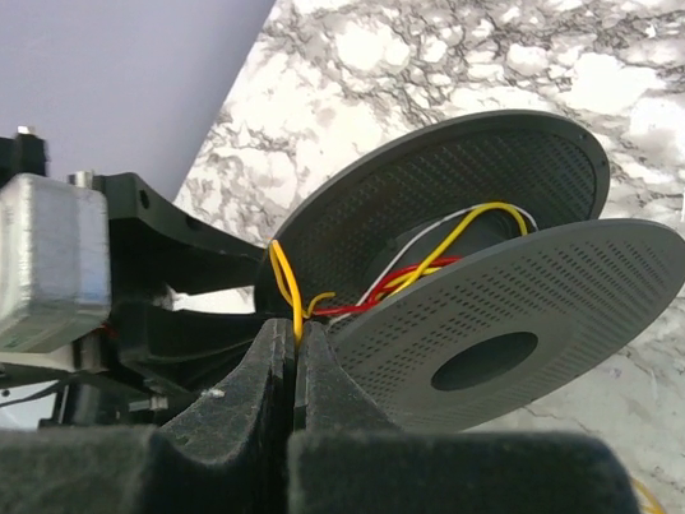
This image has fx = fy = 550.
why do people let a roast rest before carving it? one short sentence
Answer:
Resting helps the meat hold on to its juices when it's cut.
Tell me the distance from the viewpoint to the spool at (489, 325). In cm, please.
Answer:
22.9 cm
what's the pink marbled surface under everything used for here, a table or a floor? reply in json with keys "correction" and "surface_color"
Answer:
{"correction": "the marbled surface isn't pink, and the photo doesn't make clear if it's a table or a floor", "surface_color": "white with grey veins"}
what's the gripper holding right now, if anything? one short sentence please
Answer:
It's holding a thin yellow-orange strand between its dark fingertips.
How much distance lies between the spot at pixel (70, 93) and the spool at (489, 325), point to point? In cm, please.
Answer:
58.9 cm
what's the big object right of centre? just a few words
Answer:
a grey spool with perforated sides
